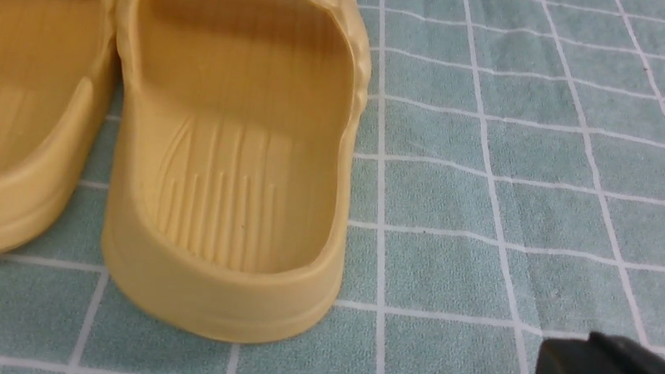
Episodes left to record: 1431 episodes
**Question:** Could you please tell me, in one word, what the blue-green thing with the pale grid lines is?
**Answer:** Cloth

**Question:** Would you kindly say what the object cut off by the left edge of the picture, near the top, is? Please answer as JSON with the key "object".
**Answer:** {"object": "shoe"}

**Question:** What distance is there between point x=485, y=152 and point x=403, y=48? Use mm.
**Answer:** Approximately 79 mm.

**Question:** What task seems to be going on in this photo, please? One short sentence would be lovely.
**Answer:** It looks like the gripper is being used to handle or arrange a pair of yellow shoes.

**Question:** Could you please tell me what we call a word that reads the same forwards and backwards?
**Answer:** A palindrome

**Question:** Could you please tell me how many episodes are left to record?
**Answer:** There are 1431 episodes left to record.

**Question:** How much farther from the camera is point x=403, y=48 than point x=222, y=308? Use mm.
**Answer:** Approximately 161 mm.

